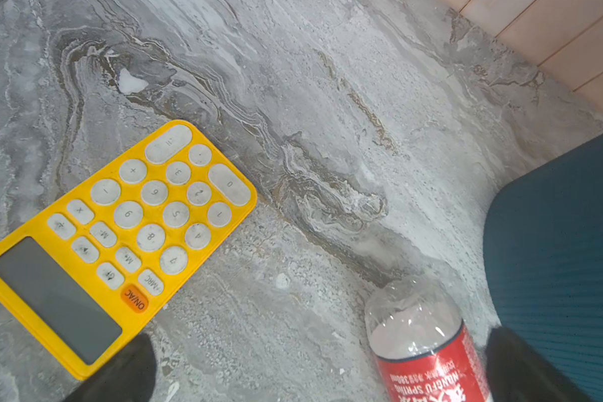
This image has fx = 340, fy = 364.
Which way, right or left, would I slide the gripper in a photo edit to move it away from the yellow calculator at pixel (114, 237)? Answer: right
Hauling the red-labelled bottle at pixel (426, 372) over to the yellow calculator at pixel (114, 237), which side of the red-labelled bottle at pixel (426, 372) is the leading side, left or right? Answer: left
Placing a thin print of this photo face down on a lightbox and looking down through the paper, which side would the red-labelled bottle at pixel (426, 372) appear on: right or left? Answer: left
